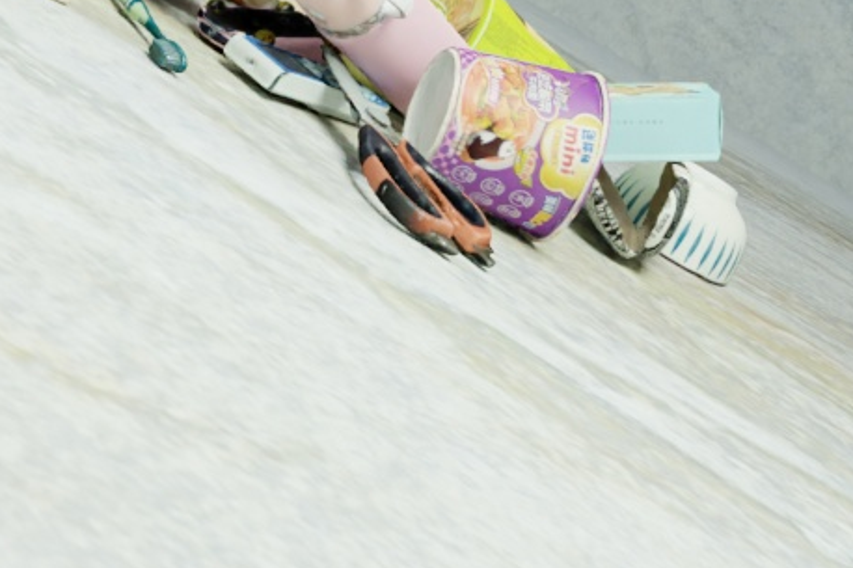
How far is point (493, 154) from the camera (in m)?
1.00
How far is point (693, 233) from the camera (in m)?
1.31
